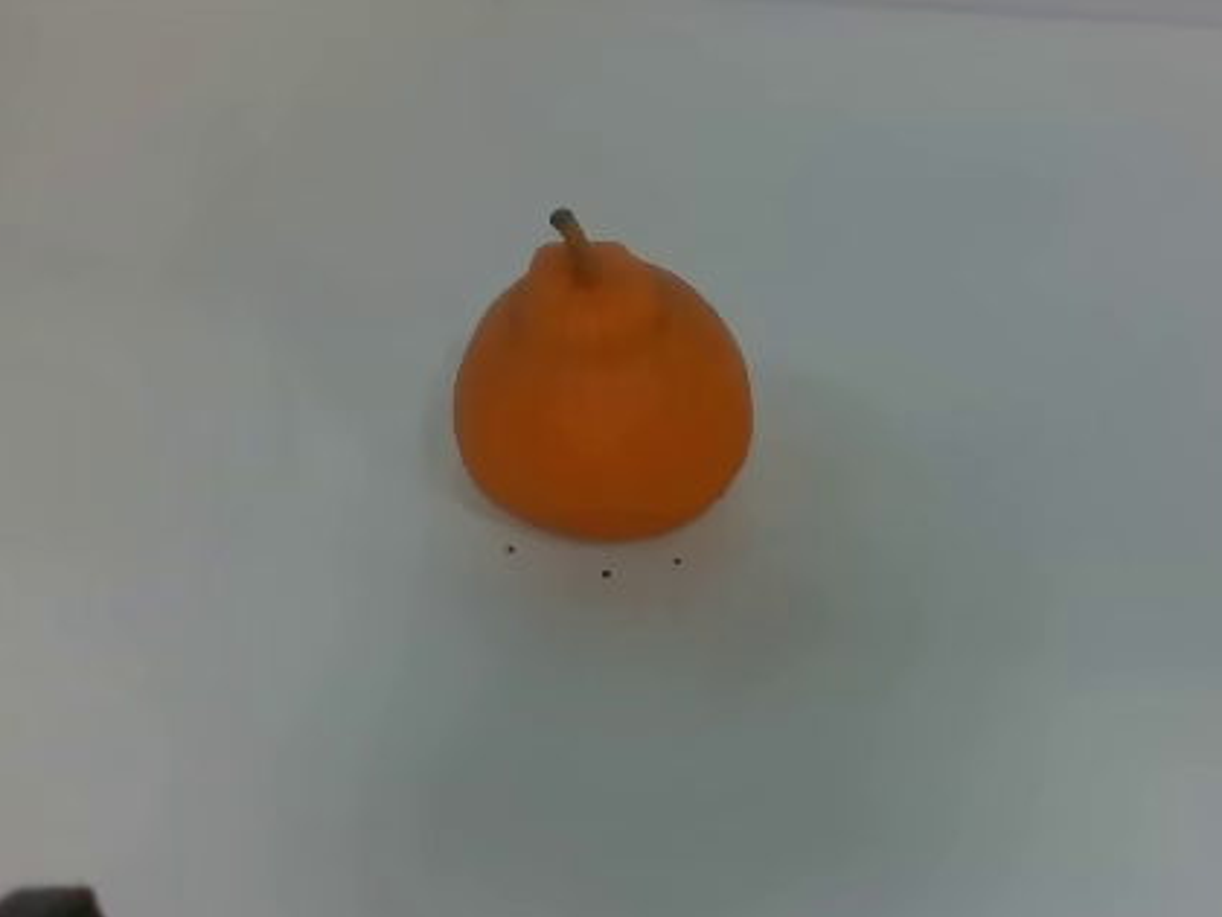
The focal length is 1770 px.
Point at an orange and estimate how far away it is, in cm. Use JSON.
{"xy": [603, 394], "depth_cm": 45.8}
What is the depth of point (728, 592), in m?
0.493
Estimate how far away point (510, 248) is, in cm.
58.9
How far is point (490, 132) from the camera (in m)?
0.633
